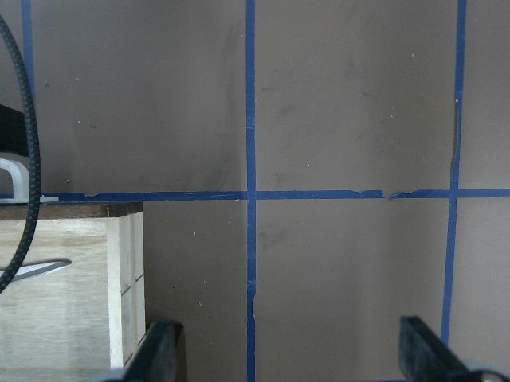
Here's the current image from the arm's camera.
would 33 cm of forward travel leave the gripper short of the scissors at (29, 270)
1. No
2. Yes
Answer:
1. No
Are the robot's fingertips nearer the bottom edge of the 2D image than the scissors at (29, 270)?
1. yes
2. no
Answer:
1. yes
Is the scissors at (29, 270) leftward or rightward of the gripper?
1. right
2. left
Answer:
2. left
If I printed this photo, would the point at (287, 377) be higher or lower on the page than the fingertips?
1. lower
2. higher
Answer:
1. lower
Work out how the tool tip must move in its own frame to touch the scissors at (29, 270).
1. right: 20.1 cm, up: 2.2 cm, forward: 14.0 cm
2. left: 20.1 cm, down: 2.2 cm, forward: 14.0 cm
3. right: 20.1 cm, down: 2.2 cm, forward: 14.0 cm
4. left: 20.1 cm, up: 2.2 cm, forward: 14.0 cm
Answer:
2. left: 20.1 cm, down: 2.2 cm, forward: 14.0 cm
